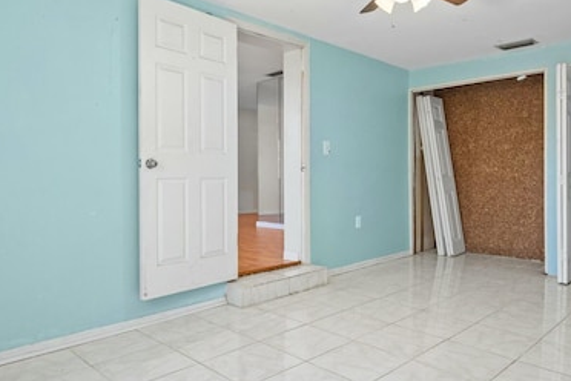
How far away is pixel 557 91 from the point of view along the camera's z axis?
4068mm

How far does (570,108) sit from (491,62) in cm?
108

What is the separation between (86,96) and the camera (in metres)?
2.85

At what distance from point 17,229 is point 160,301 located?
1.06 metres

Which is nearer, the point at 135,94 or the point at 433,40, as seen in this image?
the point at 135,94

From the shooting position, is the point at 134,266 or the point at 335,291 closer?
the point at 134,266

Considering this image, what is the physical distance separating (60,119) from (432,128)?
4277 millimetres

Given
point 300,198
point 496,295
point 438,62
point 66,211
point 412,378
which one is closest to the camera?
point 412,378

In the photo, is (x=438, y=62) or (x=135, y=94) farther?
(x=438, y=62)

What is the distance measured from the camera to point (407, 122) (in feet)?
18.2

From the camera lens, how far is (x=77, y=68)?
2.80 m

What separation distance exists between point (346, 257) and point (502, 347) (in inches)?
89.3

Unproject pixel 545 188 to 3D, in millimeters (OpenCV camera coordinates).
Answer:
(2798, -28, 4460)

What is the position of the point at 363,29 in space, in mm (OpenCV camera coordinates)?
(744, -1525, 4028)

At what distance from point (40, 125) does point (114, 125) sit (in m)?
0.43

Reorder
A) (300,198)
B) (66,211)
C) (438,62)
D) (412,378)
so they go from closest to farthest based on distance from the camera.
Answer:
(412,378)
(66,211)
(300,198)
(438,62)

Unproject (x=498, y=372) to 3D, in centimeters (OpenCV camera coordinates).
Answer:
(114, 97, 225)

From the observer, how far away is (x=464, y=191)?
5.68 m

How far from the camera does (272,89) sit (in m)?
7.70

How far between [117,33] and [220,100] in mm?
840

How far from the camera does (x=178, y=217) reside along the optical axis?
320 centimetres

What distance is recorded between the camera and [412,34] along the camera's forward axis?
13.5 feet

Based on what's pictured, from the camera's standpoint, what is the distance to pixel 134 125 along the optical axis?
306cm
